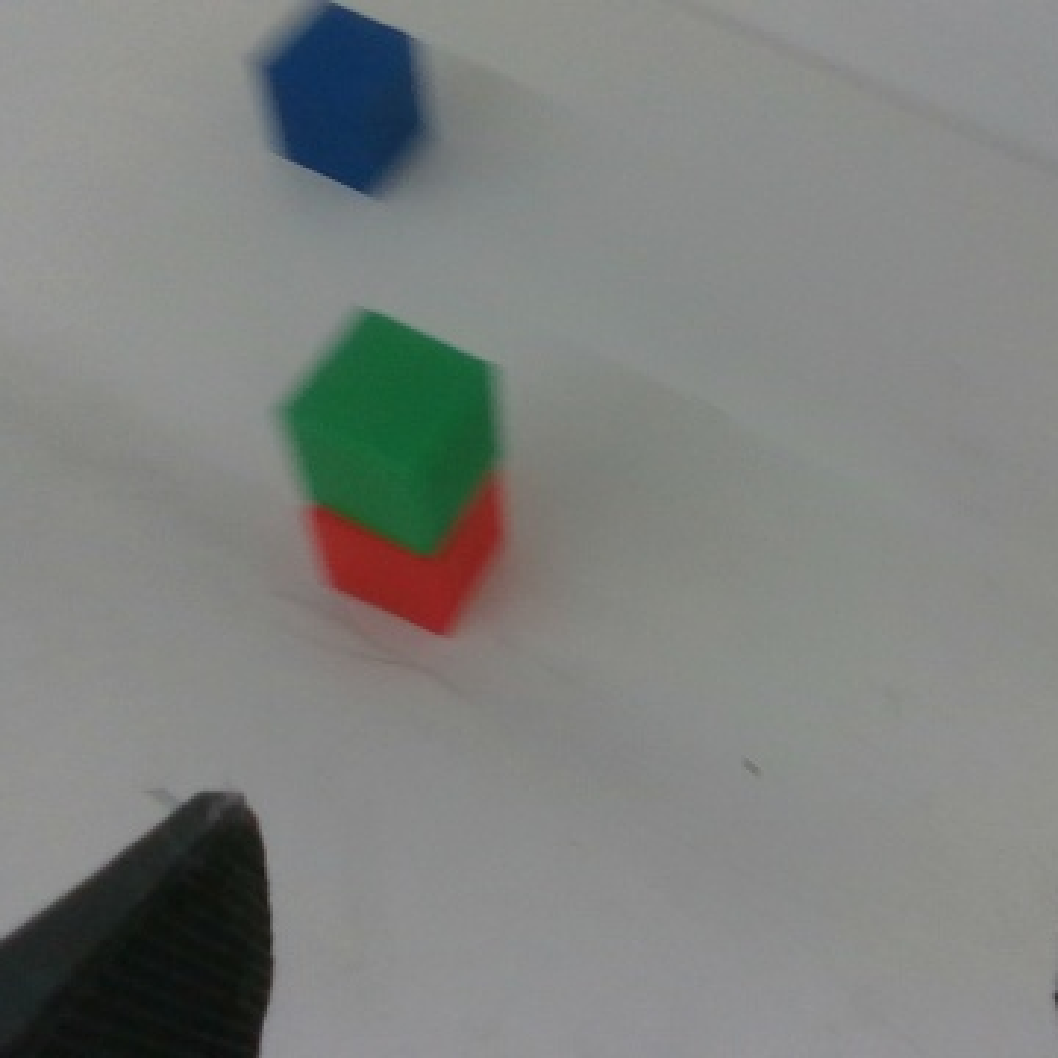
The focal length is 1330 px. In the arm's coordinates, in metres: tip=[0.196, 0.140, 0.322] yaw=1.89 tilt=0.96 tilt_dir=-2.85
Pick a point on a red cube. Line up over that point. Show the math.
Red cube: at (430, 589)
Spot straight below the gripper: below the picture
Offset right in the picture ≈ -0.057 m
Offset up in the picture ≈ 0.208 m
Picture right, in the arm's axes = (cos(yaw), sin(yaw)) = (cos(1.89), sin(1.89)) = (-0.314, 0.949)
Picture up, in the arm's axes = (-sin(yaw), cos(yaw)) = (-0.949, -0.314)
Move = offset right × picture right + offset up × picture up = -0.057 × (-0.314, 0.949) + 0.208 × (-0.949, -0.314) = (-0.179, -0.119) m
Goal = tip + move = (0.196, 0.140) + (-0.179, -0.119) = (0.017, 0.021) m
Distance to move = √((-0.179)² + (-0.119)²) = 0.215 m
Lined up before the move (within 0.02 m)? 0.215 ≥ 0.02, so no
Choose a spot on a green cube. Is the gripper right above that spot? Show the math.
Green cube: at (389, 433)
Spot straight below the gripper: below the picture
Offset right in the picture ≈ -0.064 m
Offset up in the picture ≈ 0.214 m
Picture right, in the arm's axes = (cos(yaw), sin(yaw)) = (cos(1.89), sin(1.89)) = (-0.314, 0.949)
Picture up, in the arm's axes = (-sin(yaw), cos(yaw)) = (-0.949, -0.314)
Move = offset right × picture right + offset up × picture up = -0.064 × (-0.314, 0.949) + 0.214 × (-0.949, -0.314) = (-0.183, -0.128) m
Goal = tip + move = (0.196, 0.140) + (-0.183, -0.128) = (0.013, 0.012) m
Distance to move = √((-0.183)² + (-0.128)²) = 0.223 m
Lined up (within 0.02 m)? 0.223 ≥ 0.02, so no
